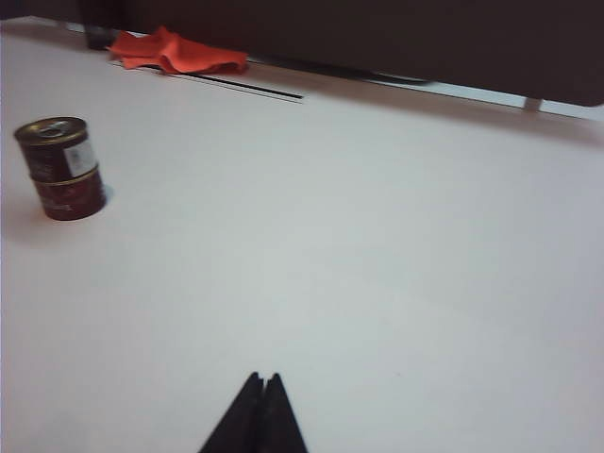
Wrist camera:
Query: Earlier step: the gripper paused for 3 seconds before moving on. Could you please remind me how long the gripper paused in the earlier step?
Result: 3 seconds
Query: How far is point 88,230 from me, looking through this camera (inches)?
Result: About 14.2 inches from the camera.
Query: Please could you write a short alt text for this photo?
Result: A dark red can on a pale, nearly empty surface, seen from a gripper camera.
Query: In terms of depth, which comes first from the camera: point 114,177 or point 235,239?
Result: It looks like point 235,239 is nearer.
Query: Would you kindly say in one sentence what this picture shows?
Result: It shows a mostly bare white surface with a dark red can on the left, an orange-red cloth-like item at the back and a dark pointed tip at the bottom.
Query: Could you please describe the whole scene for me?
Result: A pale, mostly empty surface fills the view, with a dark red can standing near the left edge. At the back there is a crumpled orange-red cloth-like item and a thin dark rod, below a wide dark shape along the top. A dark pointed tip, probably part of the gripper, pokes in at the bottom.
Query: How far is the point at 61,169 from where the picture was taken (inches)?
Result: That's 13.8 inches.
